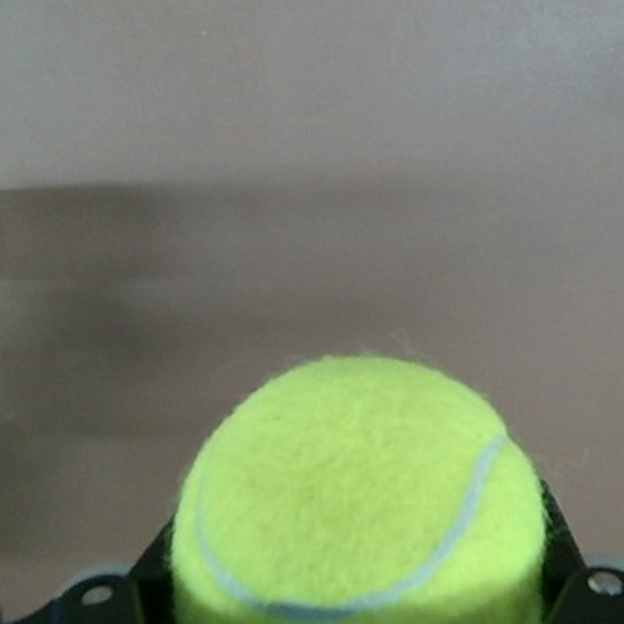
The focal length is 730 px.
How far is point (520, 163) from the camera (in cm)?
57.5
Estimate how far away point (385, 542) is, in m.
0.105
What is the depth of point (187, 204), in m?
0.591
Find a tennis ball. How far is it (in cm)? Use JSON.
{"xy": [363, 524], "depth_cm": 10.7}
